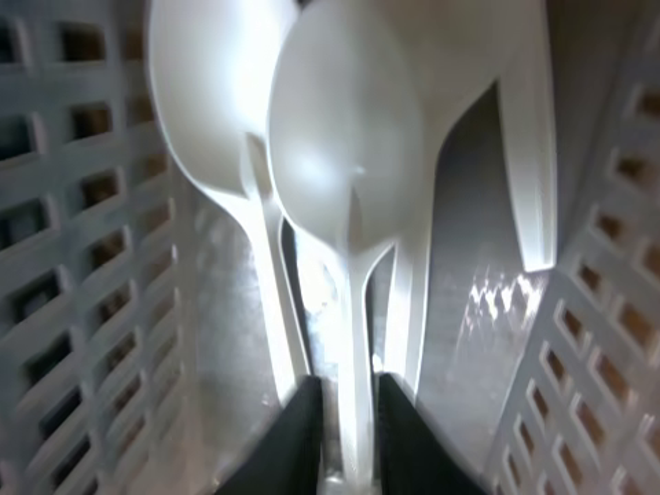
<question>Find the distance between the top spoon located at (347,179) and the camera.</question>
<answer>approx. 9.7 centimetres</answer>
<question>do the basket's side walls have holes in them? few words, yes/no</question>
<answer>Yes, rows of holes.</answer>
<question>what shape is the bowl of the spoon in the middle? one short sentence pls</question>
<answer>It's an oval.</answer>
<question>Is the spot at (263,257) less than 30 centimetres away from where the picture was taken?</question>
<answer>yep</answer>
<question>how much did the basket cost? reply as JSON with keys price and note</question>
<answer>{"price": null, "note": "can't tell the price from a photo"}</answer>
